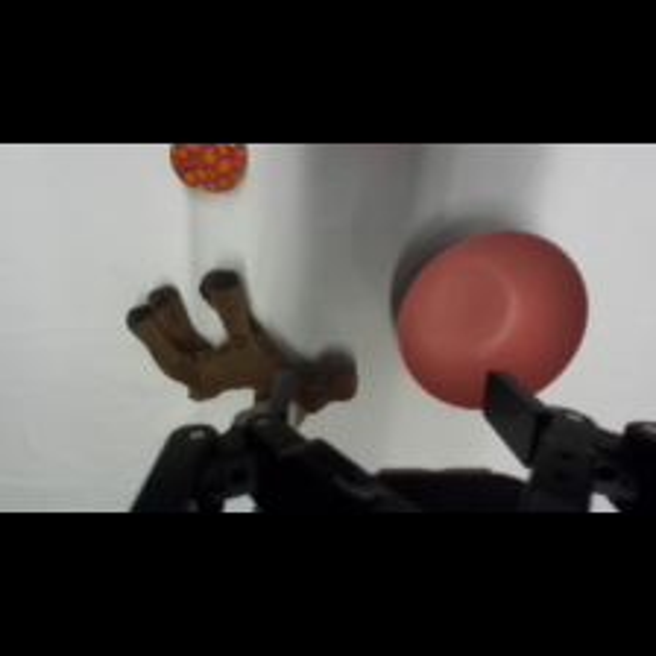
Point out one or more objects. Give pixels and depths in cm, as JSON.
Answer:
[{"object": "ball", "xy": [209, 162], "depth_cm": 30.8}, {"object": "plush toy", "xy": [235, 344], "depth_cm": 34.6}]

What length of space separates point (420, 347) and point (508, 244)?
0.13 meters

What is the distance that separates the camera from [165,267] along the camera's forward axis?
37.3cm

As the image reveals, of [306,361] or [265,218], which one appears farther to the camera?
[306,361]

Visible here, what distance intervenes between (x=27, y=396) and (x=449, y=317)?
0.49 m

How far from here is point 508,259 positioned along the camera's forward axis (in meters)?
0.35

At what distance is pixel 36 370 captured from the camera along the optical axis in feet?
1.34

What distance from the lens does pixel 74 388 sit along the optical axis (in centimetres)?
41.4

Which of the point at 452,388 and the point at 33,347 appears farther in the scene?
the point at 33,347

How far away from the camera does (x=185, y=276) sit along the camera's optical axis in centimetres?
37.6

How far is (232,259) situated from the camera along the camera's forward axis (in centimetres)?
37.1

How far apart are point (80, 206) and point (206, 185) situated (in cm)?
14.0

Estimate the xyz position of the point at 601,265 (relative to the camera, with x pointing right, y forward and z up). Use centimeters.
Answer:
(28.7, 37.3, 7.1)

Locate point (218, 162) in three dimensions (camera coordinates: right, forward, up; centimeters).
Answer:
(-9.7, 30.9, 14.9)

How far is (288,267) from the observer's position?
373 mm

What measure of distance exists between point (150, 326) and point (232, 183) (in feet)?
0.54

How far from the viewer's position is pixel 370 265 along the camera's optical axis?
0.37 metres
